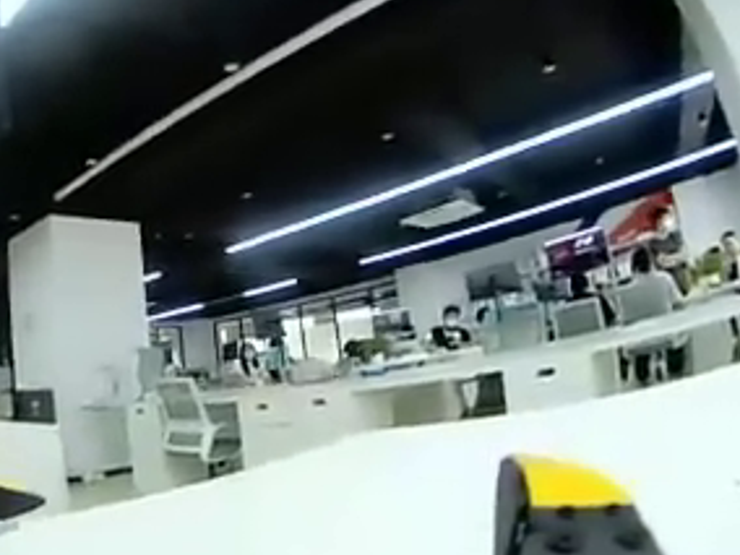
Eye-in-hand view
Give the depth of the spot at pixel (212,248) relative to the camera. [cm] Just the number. 531.0
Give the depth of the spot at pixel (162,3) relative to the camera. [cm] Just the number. 251.0
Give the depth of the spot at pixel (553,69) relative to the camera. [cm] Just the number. 407.7
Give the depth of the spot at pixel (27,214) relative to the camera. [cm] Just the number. 449.6
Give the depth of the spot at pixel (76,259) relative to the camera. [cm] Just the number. 462.6
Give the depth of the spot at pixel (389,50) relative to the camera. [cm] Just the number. 348.0
